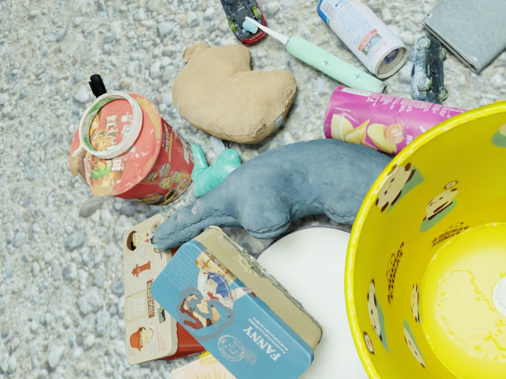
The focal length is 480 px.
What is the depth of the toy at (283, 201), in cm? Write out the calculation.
Edges: (151, 240), (390, 158)
True size ~ 28.9 cm
Size in the image = sqrt((390 - 151)**2 + (240 - 158)**2) = 253 px
Depth = focal length * true size / size in the image = 480 * 28.9 / 253 = 54.8 cm
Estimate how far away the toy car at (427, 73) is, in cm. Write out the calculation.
Edges: (427, 34), (429, 102)
True size ~ 8.3 cm
Size in the image = sqrt((429 - 427)**2 + (102 - 34)**2) = 68 px
Depth = focal length * true size / size in the image = 480 * 8.3 / 68 = 58.6 cm
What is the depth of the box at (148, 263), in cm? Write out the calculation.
Edges: (135, 224), (172, 360)
True size ~ 17.5 cm
Size in the image = sqrt((172 - 135)**2 + (360 - 224)**2) = 141 px
Depth = focal length * true size / size in the image = 480 * 17.5 / 141 = 59.6 cm
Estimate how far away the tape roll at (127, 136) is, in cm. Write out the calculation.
Edges: (111, 92), (111, 158)
True size ~ 8.3 cm
Size in the image = 158 - 92 = 66 px
Depth = focal length * true size / size in the image = 480 * 8.3 / 66 = 60.4 cm
